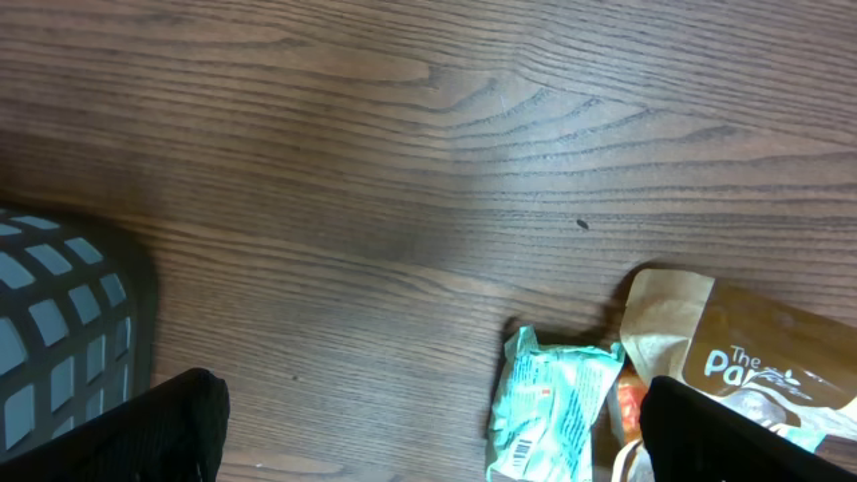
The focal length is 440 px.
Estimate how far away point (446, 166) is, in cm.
26.7
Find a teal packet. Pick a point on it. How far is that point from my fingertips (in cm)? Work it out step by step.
Where the fingertips would meet: pixel (425, 396), depth ≈ 9.5 cm
Teal packet: pixel (557, 379), depth ≈ 26.5 cm
Forward = object depth - fingertip depth = 26.5 - 9.5 = 17.0 cm
Right of the fingertips ≈ 7.9 cm
Down from the fingertips ≈ 5.0 cm
Distance = √(forward² + right² + down²) = √(17.0² + 7.9² + 5.0²) = 19.4 cm
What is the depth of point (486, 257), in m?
0.280
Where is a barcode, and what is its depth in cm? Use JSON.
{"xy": [522, 450], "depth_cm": 28.6}
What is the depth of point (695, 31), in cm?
24.7
